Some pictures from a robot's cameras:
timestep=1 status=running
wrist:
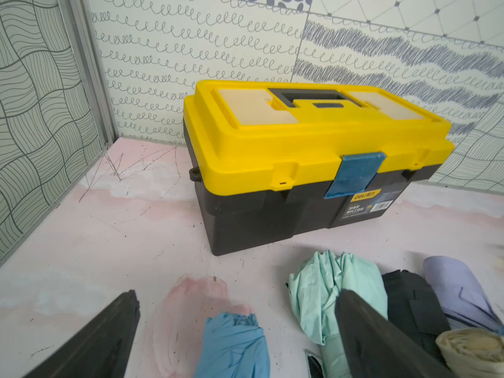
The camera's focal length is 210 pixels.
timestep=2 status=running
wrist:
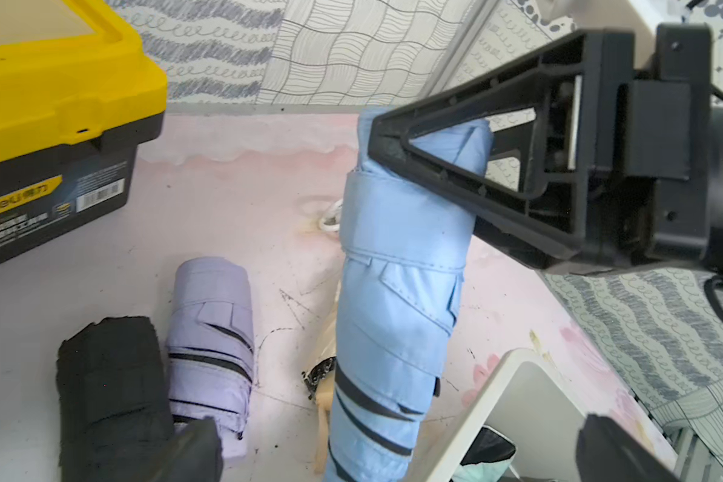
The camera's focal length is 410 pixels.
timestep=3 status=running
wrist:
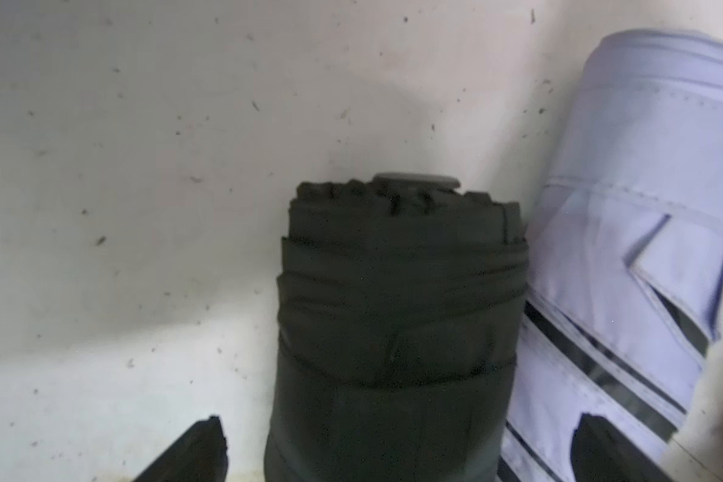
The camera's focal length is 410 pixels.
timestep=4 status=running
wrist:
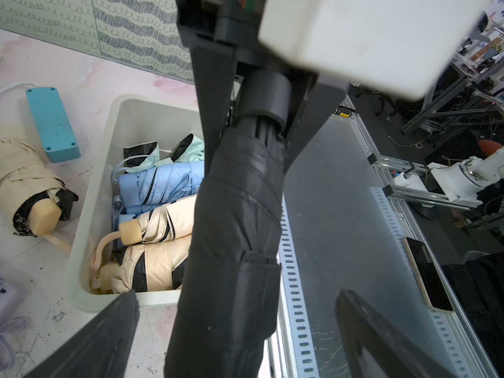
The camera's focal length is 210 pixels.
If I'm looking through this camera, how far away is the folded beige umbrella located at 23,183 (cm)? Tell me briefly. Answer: About 30 cm from the camera.
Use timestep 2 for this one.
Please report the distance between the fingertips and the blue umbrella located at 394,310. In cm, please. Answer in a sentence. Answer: I'd put it at 6 cm.
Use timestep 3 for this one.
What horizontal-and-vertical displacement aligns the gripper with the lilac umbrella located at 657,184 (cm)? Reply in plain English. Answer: 7 cm right and 4 cm up to line up with the lilac umbrella located at 657,184.
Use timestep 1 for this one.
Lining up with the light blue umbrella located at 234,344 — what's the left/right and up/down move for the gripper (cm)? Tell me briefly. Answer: About 0 cm left and 11 cm down.
